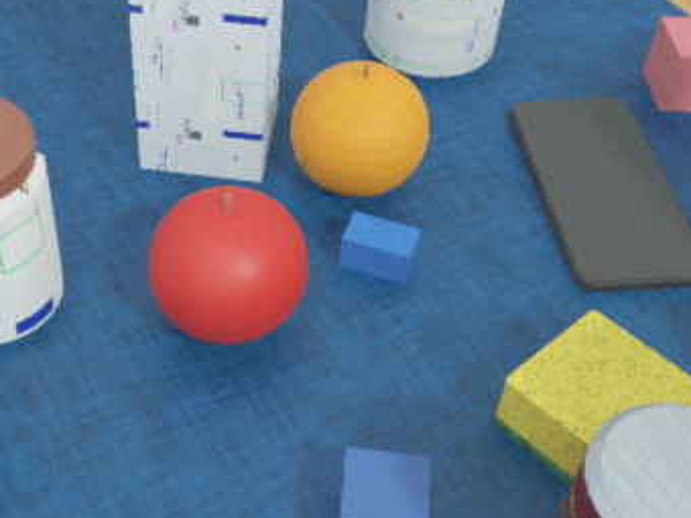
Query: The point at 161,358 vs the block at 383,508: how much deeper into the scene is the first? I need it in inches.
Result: Approximately 3.2 in.
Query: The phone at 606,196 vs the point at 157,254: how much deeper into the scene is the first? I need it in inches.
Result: Approximately 4.7 in.
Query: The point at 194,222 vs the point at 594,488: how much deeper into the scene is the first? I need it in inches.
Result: Approximately 5.5 in.
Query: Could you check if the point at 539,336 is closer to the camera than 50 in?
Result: Yes.
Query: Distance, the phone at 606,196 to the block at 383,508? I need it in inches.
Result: Approximately 10.1 in.
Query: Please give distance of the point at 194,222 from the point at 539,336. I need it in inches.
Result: Approximately 7.3 in.
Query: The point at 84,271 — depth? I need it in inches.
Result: Approximately 22.1 in.
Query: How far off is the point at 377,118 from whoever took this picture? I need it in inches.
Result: Approximately 22.4 in.
